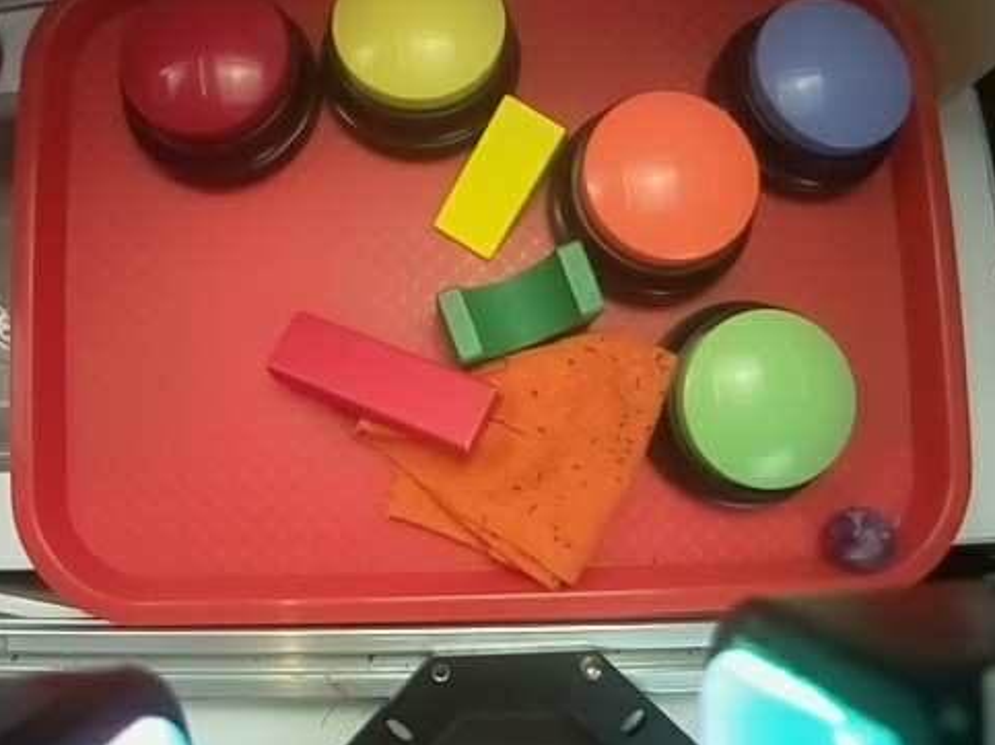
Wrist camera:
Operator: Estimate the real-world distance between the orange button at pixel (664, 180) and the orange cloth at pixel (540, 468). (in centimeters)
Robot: 12.0 centimeters
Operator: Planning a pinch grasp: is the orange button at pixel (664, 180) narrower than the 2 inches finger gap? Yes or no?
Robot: no
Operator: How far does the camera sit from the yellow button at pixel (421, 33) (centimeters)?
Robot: 25.6 centimeters
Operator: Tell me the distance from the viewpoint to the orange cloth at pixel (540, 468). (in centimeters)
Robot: 27.0 centimeters
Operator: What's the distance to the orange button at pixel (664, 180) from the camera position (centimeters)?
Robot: 25.6 centimeters
